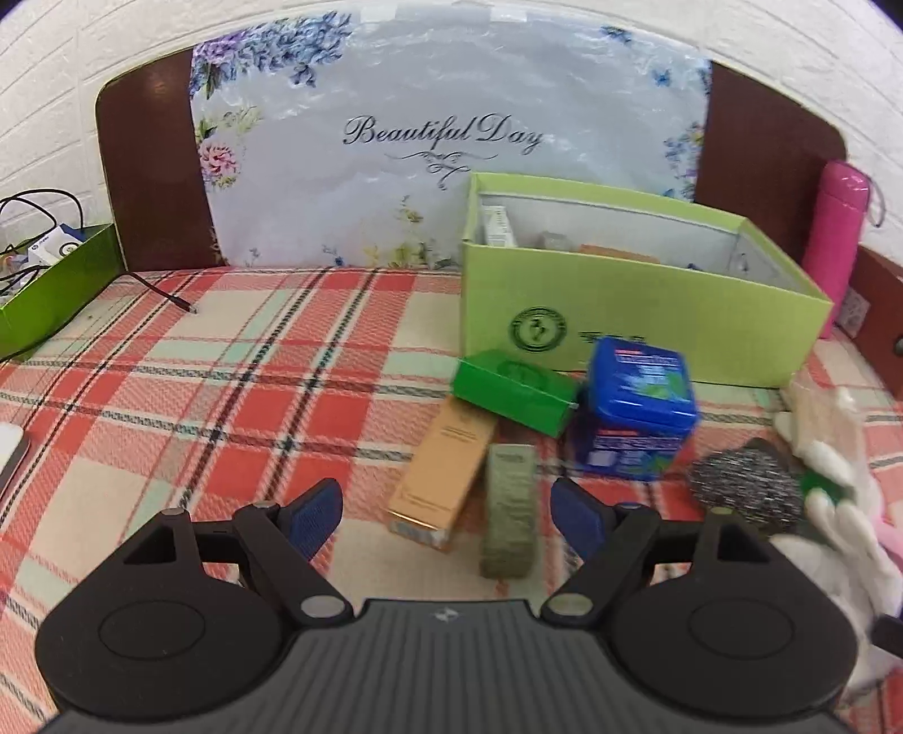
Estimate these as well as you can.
The blue tin at <638, 418> lands on which side, left or right, if the image is flipped side-to-side?
Left.
To slide the open lime-green box at <638, 305> to the nearest side edge of the photo, which way should it move, right or left?
Right.
Turning the camera which way, left or right, would fail to move the steel scourer toward the centre of the frame?
Left.
